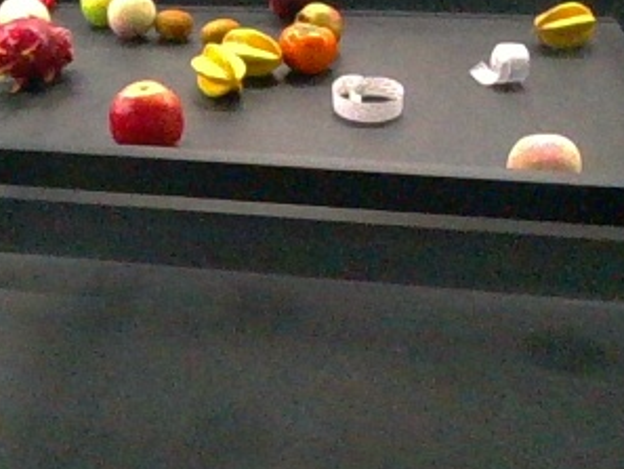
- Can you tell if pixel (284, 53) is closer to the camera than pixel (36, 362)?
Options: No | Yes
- No
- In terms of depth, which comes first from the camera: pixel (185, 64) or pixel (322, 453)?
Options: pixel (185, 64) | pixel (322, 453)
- pixel (322, 453)
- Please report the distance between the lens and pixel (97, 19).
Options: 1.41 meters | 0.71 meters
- 1.41 meters
